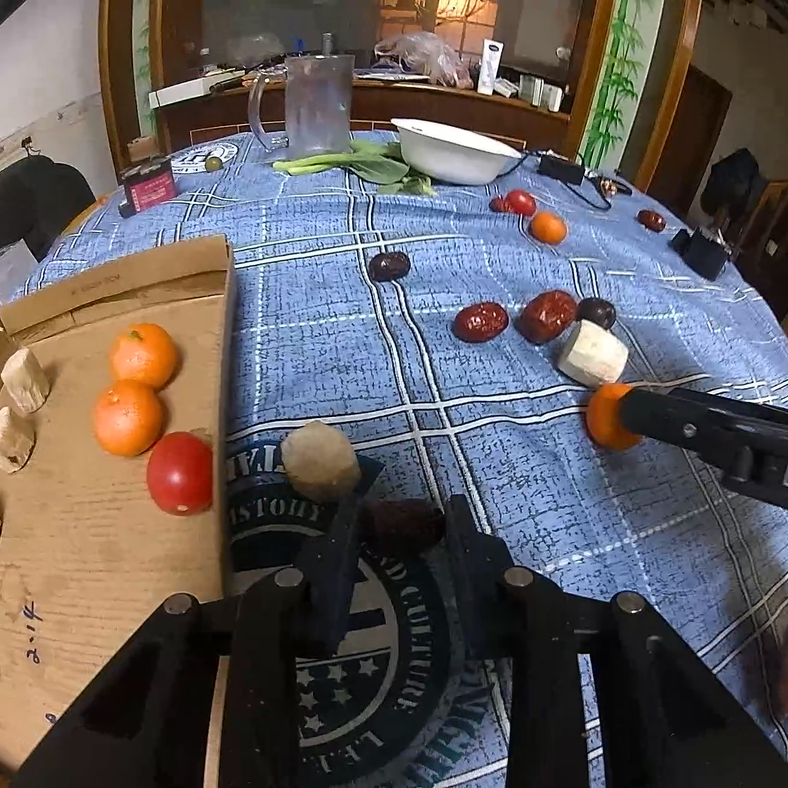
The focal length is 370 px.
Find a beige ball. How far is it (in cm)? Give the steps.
Position in the image: (319, 460)
Edges: (306, 424), (333, 500)
Apparent span = √((333 − 306)² + (500 − 424)²) = 81 px
True span ≈ 3.1 cm
Distance from the camera = focal length × true span / apparent span = 370 × 3.1 / 81 = 14.2 cm
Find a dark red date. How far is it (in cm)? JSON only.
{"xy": [403, 526], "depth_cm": 11.4}
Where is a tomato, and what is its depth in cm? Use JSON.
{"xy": [180, 473], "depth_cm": 11.0}
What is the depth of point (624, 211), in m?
0.424
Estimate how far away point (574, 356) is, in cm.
17.5
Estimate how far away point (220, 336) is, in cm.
14.8
